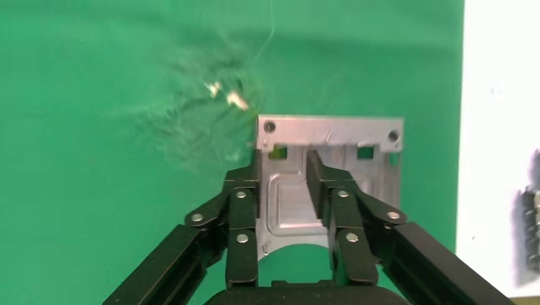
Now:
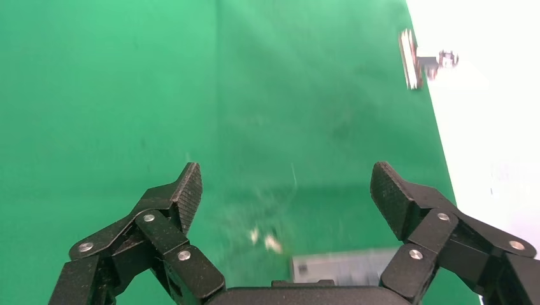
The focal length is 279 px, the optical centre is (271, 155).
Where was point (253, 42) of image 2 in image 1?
out of view
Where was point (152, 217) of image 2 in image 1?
on the gripper
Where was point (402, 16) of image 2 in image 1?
out of view
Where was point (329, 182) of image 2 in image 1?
[316, 32]
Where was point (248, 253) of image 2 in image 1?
[204, 107]
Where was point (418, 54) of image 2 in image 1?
out of view
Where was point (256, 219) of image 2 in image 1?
[219, 69]
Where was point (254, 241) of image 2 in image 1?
[213, 93]
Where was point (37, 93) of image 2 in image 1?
out of view
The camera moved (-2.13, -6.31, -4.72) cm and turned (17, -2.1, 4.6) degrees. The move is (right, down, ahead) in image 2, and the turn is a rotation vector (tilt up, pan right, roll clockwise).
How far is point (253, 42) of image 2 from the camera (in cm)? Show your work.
Same point in image 1: out of view, so can't triangulate
Depth by eye ≈ 33.0 cm
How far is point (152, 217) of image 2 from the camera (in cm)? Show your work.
Same point in image 1: it moves with the camera, so can't triangulate
Depth by eye ≈ 9.9 cm
